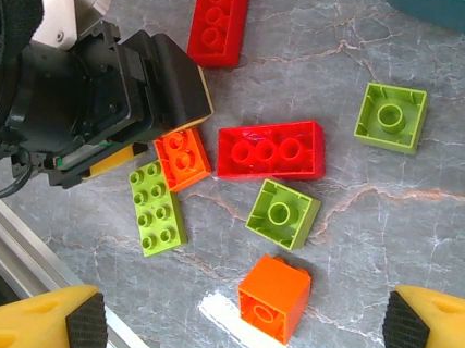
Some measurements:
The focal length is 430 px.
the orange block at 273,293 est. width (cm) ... 3.8
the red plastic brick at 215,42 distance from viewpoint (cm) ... 29.3
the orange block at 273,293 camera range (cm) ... 23.2
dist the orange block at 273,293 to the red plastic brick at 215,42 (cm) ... 16.7
